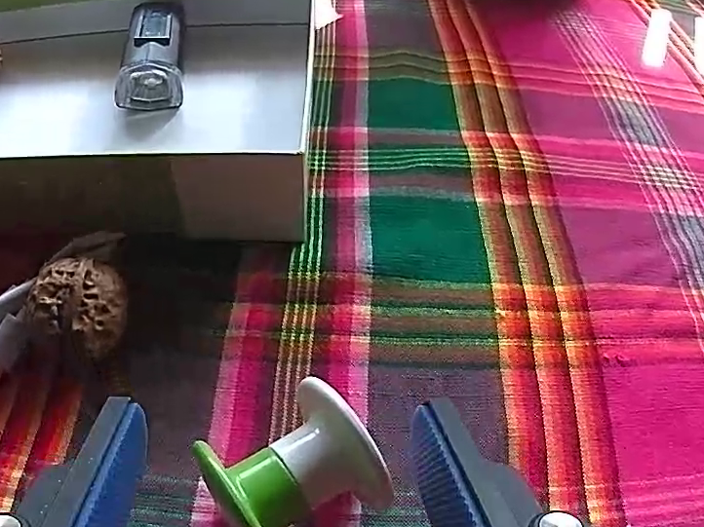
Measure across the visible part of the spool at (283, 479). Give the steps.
True size ≈ 3.3 cm
Edges: (222, 517), (366, 429)
Apparent size = sqrt((366 - 222)^2 + (517 - 429)^2) = 169 px
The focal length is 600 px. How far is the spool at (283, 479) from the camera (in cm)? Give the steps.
Distance = focal length * true size / apparent size = 600 * 3.3 / 169 = 11.7 cm
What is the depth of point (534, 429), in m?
0.140
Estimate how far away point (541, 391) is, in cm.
14.7
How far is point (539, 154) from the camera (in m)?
0.207
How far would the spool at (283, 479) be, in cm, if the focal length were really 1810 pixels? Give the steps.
Distance = focal length * true size / apparent size = 1810 * 3.3 / 169 = 35.3 cm
